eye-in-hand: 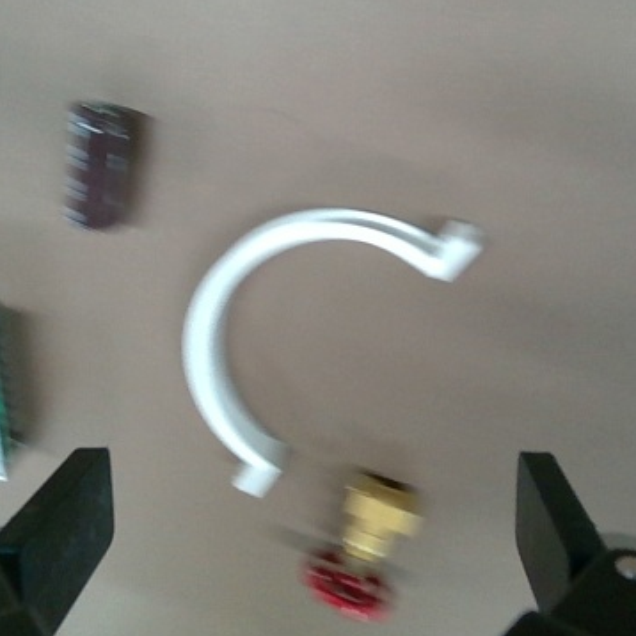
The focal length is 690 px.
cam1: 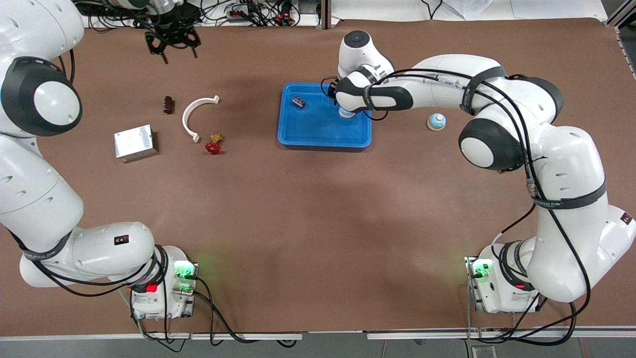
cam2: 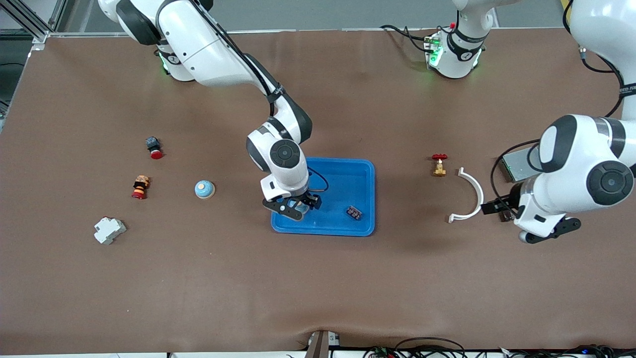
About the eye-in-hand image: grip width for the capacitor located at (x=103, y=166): 0.039 m
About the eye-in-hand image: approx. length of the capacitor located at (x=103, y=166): 0.065 m
